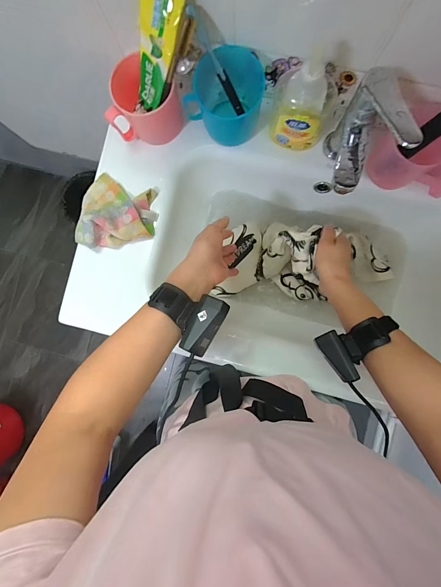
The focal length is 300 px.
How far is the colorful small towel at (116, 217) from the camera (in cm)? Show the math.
Opposite edges: (79, 216), (158, 216)
Physical size ≈ 13.4 cm
Size in the image = 158 - 79 = 79 px
Depth = focal length · physical size / size in the image = 300 · 13.4 / 79 = 50.9 cm
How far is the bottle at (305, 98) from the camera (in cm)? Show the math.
Opposite edges: (314, 55), (295, 150)
Physical size ≈ 14.0 cm
Size in the image = √((314 - 295)² + (150 - 55)²) = 97 px
Depth = focal length · physical size / size in the image = 300 · 14.0 / 97 = 43.3 cm
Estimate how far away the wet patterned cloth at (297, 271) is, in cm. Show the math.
Opposite edges: (231, 266), (392, 273)
Physical size ≈ 28.8 cm
Size in the image = √((392 - 231)² + (273 - 266)²) = 161 px
Depth = focal length · physical size / size in the image = 300 · 28.8 / 161 = 53.7 cm
